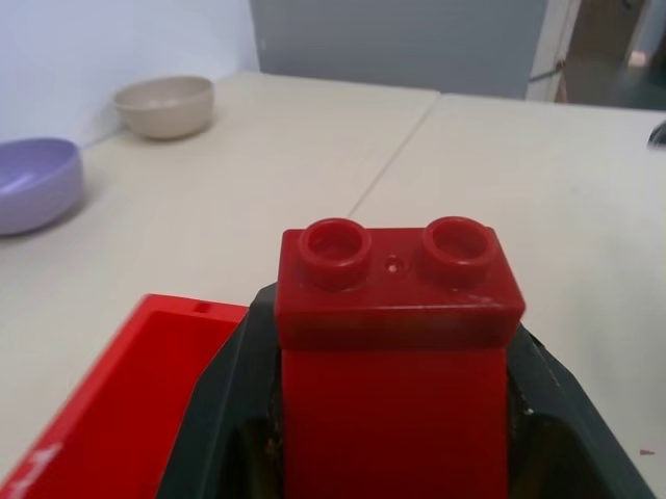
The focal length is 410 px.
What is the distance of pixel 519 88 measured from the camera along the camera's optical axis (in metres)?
0.73

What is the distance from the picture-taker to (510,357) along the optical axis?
2.66 inches

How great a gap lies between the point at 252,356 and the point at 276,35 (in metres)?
0.93

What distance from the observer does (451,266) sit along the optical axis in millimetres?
61

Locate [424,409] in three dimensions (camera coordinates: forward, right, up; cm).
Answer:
(6.2, 1.4, -2.4)

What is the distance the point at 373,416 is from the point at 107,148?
59.6 cm

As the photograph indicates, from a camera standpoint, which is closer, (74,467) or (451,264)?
(451,264)

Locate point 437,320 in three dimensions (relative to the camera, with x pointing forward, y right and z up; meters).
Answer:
(0.060, 0.015, -0.010)

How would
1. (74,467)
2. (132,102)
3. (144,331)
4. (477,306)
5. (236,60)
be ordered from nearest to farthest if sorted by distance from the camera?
(477,306)
(74,467)
(144,331)
(132,102)
(236,60)

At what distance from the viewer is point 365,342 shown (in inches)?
2.45

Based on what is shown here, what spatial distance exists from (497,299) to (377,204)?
35.6 cm

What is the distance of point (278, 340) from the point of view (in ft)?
0.22

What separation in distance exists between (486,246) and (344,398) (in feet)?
0.11

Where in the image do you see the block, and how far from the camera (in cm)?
[395, 344], 6.2 cm

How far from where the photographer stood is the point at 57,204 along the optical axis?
397 millimetres

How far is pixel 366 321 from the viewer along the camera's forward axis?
0.06 meters

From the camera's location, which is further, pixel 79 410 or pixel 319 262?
pixel 79 410

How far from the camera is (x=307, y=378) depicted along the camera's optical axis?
63 mm
